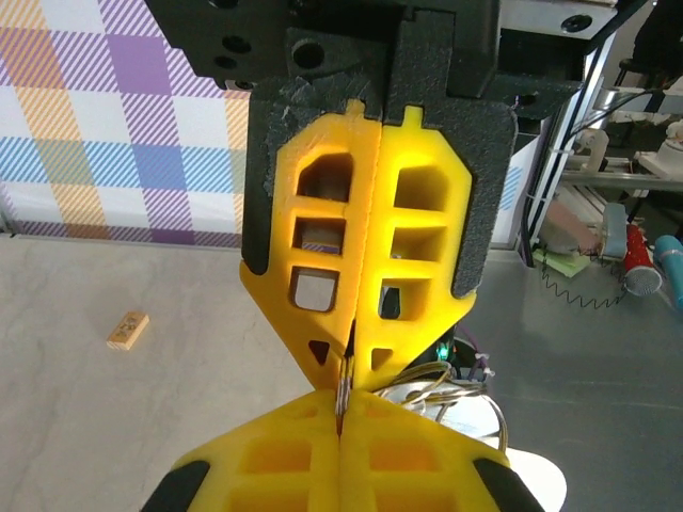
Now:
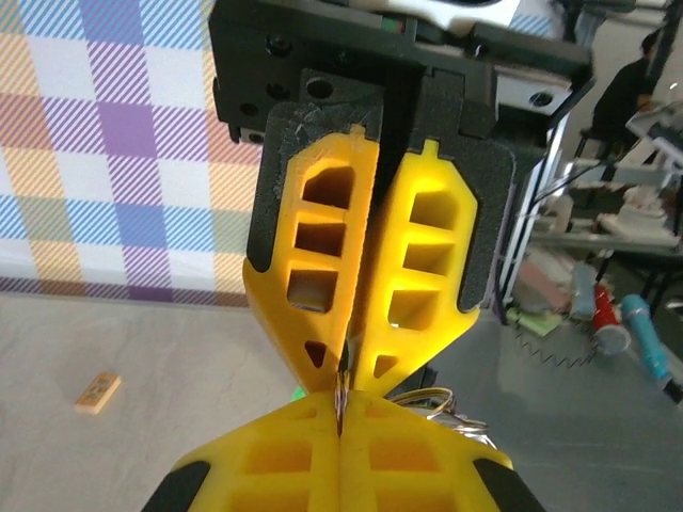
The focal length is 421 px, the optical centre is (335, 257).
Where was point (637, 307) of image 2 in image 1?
[672, 248]
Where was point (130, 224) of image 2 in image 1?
[149, 166]
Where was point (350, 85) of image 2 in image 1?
moved
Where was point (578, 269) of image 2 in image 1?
[610, 209]
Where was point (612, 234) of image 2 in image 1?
[648, 172]
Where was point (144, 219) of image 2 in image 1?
[162, 160]
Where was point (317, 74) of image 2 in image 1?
moved
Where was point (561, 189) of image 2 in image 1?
[600, 121]
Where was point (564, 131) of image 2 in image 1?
[608, 54]
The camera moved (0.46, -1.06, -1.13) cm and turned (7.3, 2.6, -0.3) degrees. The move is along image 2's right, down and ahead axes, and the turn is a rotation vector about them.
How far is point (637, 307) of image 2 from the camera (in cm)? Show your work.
In image 1: (672, 248)
Lens distortion: small
With the camera's turn undone = (672, 248) rotated by (-7.3, -2.6, 0.3) degrees = (643, 303)
Parallax in x = 643 − 637 = 6 px, too small to triangulate
Depth ≈ 82.9 cm
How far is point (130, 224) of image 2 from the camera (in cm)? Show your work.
In image 1: (149, 166)
Lens distortion: small
With the camera's turn undone = (149, 166) rotated by (-7.3, -2.6, 0.3) degrees = (130, 219)
Parallax in y = 219 − 224 = -5 px, too small to triangulate
Depth ≈ 78.2 cm
